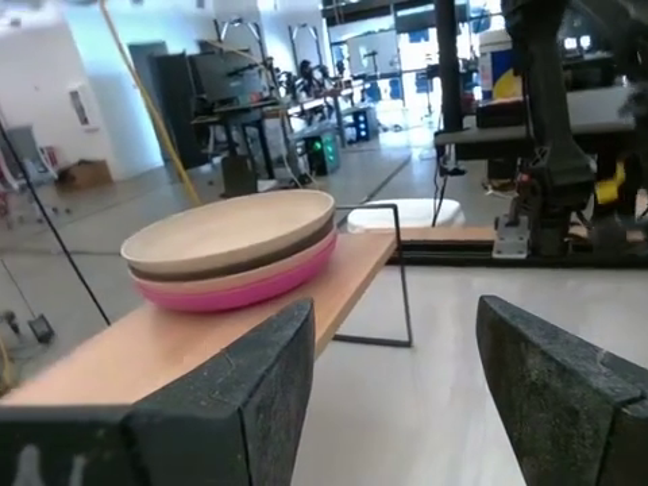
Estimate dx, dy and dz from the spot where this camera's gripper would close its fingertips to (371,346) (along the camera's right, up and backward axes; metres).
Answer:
(0.041, -0.109, -0.434)

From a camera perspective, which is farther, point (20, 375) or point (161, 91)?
point (161, 91)

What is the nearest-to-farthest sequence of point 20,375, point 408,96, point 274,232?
point 274,232 → point 20,375 → point 408,96

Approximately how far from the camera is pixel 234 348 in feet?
0.26

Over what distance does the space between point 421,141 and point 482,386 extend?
448.0cm

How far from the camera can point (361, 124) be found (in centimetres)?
472.6

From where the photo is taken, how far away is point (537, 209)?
61.8 cm

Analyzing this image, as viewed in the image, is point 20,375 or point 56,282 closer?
point 20,375

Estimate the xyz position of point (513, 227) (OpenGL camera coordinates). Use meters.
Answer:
(0.325, 0.027, -0.723)

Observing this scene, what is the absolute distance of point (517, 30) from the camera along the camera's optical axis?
581mm

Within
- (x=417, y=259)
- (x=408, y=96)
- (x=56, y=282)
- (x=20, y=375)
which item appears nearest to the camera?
(x=417, y=259)

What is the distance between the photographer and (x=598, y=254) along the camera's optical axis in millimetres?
606

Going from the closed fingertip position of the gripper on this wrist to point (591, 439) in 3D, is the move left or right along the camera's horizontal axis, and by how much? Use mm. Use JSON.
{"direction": "right", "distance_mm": 20}

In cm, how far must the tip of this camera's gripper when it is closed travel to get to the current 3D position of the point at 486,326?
2.1

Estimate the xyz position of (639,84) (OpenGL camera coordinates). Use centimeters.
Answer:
(30.5, 15.4, -39.7)

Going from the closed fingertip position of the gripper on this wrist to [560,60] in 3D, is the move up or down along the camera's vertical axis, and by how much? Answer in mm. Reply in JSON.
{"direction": "up", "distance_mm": 276}

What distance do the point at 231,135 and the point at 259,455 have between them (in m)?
4.44

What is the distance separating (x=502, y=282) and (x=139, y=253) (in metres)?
0.48

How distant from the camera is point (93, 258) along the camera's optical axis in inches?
139.38

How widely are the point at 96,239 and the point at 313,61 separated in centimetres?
274.6

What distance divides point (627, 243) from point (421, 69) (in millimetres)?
4297

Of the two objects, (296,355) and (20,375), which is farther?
(20,375)

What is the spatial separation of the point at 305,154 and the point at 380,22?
1.53 m

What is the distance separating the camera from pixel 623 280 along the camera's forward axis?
557mm

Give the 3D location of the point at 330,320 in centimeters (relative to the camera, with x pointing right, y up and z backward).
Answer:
(0.5, -5.9, -33.3)

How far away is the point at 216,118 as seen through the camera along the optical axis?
4107 mm

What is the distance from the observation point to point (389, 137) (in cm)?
470.8
